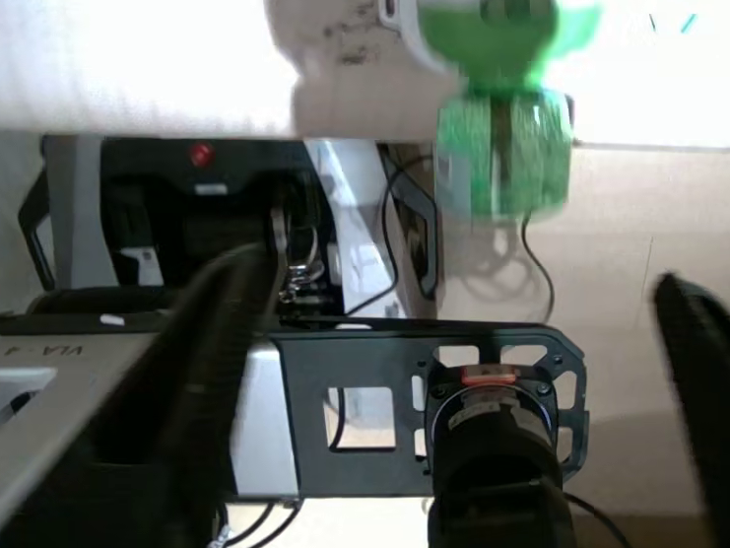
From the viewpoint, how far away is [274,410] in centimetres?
48.4

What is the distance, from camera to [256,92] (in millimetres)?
319

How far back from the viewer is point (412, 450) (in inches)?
19.50

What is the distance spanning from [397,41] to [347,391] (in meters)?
0.293

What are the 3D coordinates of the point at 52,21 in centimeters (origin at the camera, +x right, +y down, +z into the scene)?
(-15.2, -12.3, 32.1)

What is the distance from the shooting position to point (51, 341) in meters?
0.468

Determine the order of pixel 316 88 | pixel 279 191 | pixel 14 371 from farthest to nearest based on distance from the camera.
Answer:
pixel 279 191 > pixel 14 371 > pixel 316 88

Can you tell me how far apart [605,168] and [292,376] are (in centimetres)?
84.3

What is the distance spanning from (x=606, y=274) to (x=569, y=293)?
0.079 metres

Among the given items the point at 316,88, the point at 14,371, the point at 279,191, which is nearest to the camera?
the point at 316,88

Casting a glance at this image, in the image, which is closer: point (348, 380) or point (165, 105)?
point (165, 105)

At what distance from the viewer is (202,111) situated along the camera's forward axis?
32.7 centimetres

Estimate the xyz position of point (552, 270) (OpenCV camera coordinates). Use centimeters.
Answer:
(36.8, -0.8, 121.4)

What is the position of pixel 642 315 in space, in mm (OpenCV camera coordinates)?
(563, 83, 1230)

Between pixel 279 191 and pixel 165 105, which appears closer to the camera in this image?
pixel 165 105

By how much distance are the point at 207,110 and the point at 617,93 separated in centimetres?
19.8

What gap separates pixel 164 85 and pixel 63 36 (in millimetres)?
53

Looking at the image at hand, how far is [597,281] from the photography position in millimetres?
1211

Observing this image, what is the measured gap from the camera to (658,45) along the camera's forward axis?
0.260 meters

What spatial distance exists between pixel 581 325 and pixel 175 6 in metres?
1.115

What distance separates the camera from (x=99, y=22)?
12.51 inches

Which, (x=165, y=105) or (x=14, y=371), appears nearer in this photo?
(x=165, y=105)

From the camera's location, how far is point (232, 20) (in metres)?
0.308
